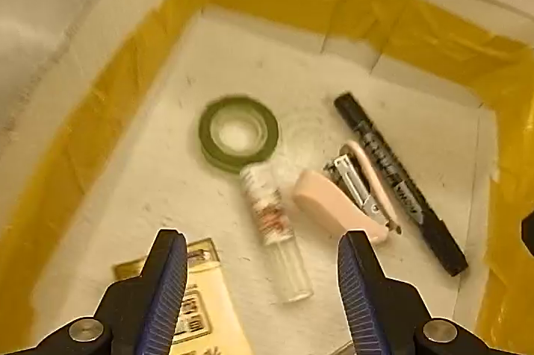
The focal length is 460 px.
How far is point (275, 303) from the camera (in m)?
0.247
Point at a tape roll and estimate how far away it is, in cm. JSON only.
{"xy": [236, 130], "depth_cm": 28.8}
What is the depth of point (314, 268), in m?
0.259
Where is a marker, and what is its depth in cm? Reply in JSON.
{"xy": [435, 234], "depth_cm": 26.3}
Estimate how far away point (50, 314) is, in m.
0.214
